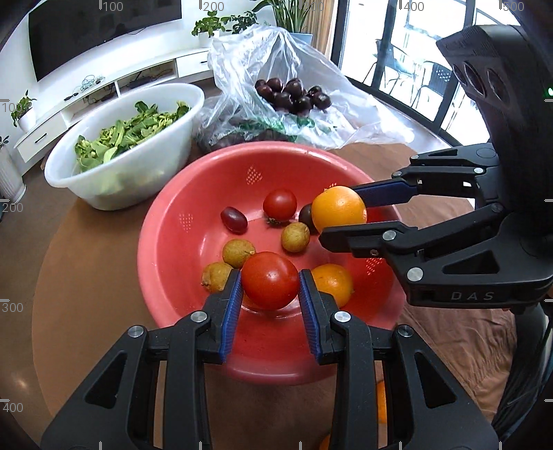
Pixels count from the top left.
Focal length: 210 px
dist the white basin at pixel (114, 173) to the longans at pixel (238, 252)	14 centimetres
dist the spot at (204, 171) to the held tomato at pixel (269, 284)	12 centimetres
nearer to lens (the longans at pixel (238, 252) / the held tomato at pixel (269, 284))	the held tomato
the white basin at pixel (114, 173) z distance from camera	15 centimetres
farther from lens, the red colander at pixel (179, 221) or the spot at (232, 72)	the spot at (232, 72)
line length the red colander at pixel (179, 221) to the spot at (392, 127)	28 centimetres
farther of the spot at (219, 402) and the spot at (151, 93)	the spot at (151, 93)
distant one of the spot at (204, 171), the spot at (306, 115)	the spot at (306, 115)
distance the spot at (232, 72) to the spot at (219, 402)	33 centimetres
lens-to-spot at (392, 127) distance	23 centimetres
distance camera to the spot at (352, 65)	186 centimetres
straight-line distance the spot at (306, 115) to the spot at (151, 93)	25 centimetres
